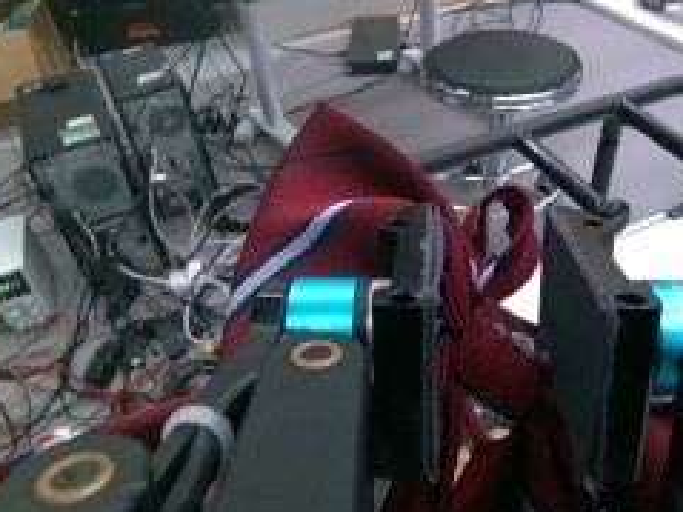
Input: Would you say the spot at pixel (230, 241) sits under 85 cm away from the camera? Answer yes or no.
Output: No.
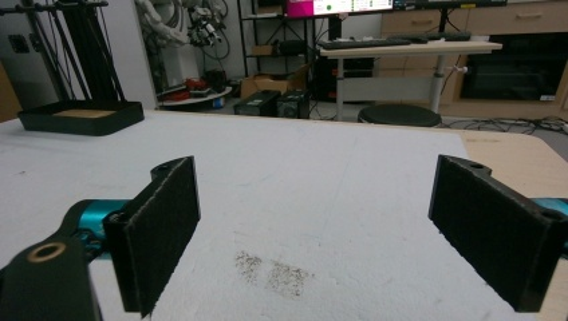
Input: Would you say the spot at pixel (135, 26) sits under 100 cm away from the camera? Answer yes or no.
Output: No.
